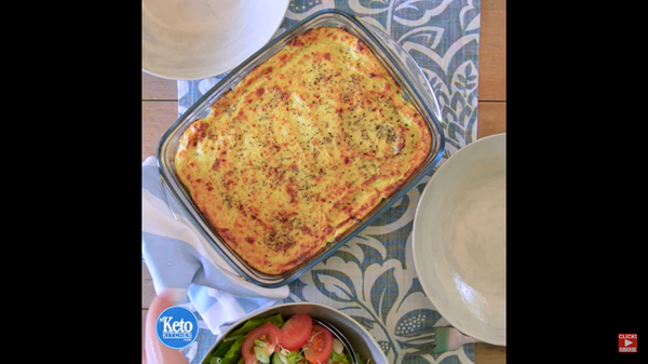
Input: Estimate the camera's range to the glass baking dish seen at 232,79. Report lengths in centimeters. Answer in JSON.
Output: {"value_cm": 102.8}
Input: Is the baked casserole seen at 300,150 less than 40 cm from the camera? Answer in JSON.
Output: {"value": false}
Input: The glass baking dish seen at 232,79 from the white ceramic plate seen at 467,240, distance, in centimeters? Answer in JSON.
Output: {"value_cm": 35.4}
